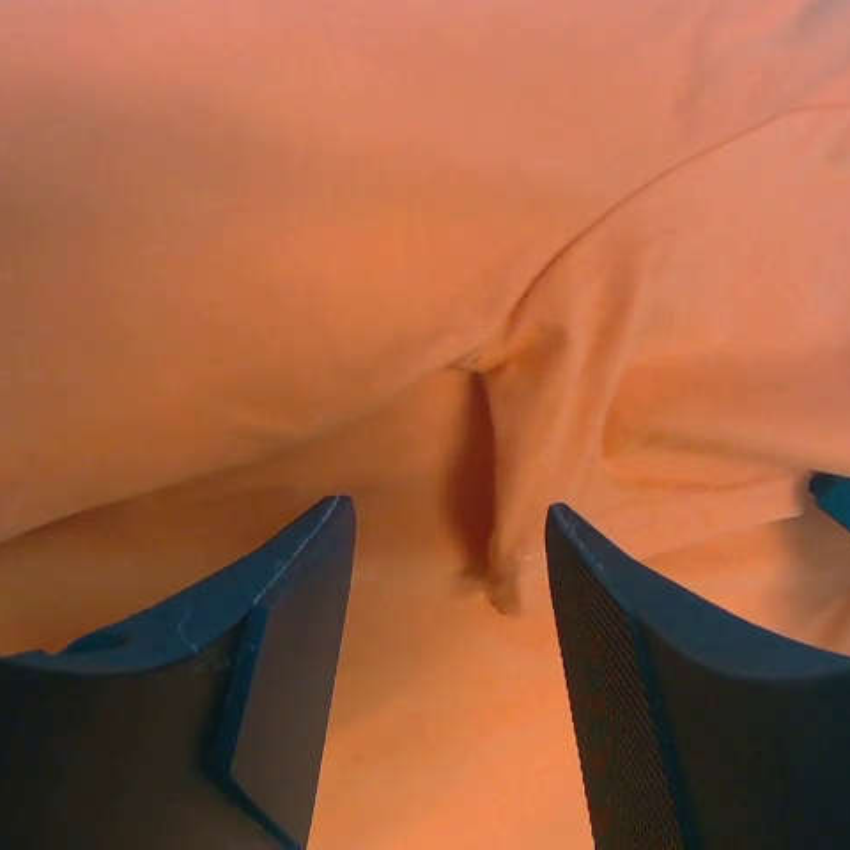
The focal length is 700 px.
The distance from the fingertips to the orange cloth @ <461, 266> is 5.7 cm.
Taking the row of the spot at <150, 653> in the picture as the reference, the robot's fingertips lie above it.
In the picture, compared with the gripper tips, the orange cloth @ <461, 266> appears higher.
